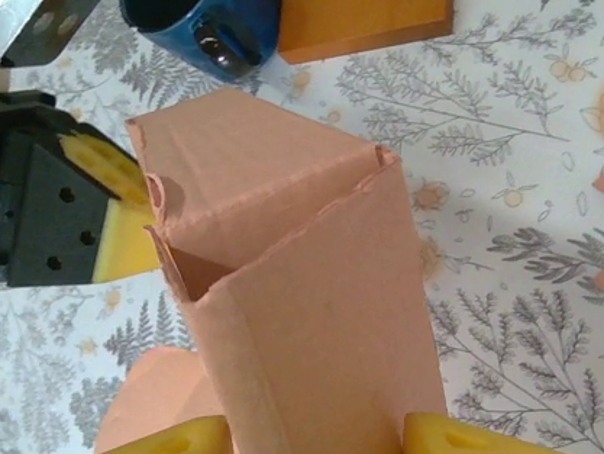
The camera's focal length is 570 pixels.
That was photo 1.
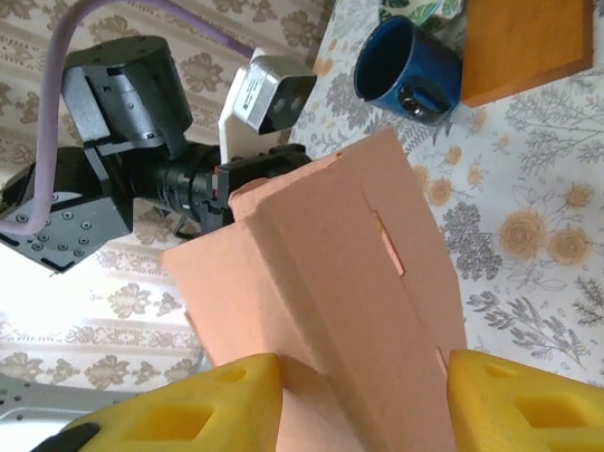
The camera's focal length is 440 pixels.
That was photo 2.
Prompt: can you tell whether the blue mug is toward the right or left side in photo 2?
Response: right

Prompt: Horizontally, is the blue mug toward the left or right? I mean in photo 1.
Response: left

